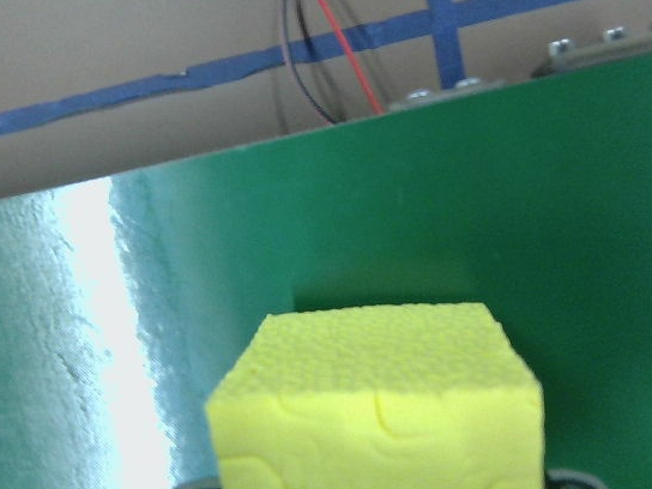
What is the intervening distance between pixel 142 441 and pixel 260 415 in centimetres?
9.0

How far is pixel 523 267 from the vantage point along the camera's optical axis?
157 mm

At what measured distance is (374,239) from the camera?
162 mm

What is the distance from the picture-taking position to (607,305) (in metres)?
0.155

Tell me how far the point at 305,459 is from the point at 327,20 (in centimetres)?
17.6

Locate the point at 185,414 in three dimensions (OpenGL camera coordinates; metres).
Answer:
(-0.044, -0.053, -0.176)

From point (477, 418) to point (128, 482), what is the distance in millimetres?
127

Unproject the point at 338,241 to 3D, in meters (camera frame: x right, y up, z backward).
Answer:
(0.004, 0.001, -0.163)

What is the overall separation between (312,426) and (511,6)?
18.3cm

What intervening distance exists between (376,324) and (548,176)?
0.208 feet

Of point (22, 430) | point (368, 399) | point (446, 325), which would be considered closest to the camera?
point (368, 399)

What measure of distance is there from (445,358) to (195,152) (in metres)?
0.157

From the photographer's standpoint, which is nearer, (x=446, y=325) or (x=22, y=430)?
(x=446, y=325)

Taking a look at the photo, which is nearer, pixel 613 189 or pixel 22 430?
pixel 613 189

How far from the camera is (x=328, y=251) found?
6.45 inches

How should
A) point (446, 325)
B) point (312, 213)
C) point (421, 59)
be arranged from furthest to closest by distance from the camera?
point (421, 59)
point (312, 213)
point (446, 325)

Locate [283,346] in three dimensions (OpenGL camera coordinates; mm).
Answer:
(-10, -24, -132)

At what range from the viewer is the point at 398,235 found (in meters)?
0.161

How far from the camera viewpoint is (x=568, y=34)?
0.212 m

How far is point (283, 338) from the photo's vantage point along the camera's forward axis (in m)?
0.138

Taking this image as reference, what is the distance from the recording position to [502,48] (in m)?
0.216

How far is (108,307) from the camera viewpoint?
0.176 metres

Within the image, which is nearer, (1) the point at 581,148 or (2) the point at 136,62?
(1) the point at 581,148
